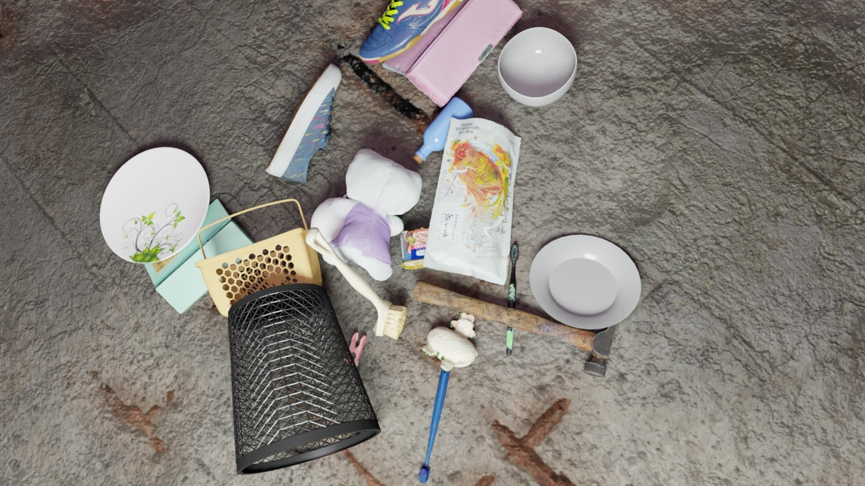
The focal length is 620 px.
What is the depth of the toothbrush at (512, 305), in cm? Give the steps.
Opposite edges: (514, 242), (509, 356)
Real size parallel to the image plane ~ 19.0 cm
Apparent size = sqrt((514 - 509)**2 + (356 - 242)**2) = 114 px
Distance = focal length * real size / apparent size = 620 * 19.0 / 114 = 103.3 cm
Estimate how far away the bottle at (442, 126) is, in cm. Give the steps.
Opposite edges: (466, 103), (414, 159)
Real size parallel to the image plane ~ 13.5 cm
Apparent size = sqrt((466 - 414)**2 + (159 - 103)**2) = 76 px
Distance = focal length * real size / apparent size = 620 * 13.5 / 76 = 110.1 cm
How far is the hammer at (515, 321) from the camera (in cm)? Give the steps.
Opposite edges: (412, 298), (611, 344)
Real size parallel to the image plane ~ 33.1 cm
Apparent size = sqrt((611 - 412)**2 + (344 - 298)**2) = 204 px
Distance = focal length * real size / apparent size = 620 * 33.1 / 204 = 100.6 cm
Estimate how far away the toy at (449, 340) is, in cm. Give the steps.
Opposite edges: (461, 312), (461, 367)
Real size parallel to the image plane ~ 9.0 cm
Apparent size = 367 - 312 = 55 px
Distance = focal length * real size / apparent size = 620 * 9.0 / 55 = 101.5 cm
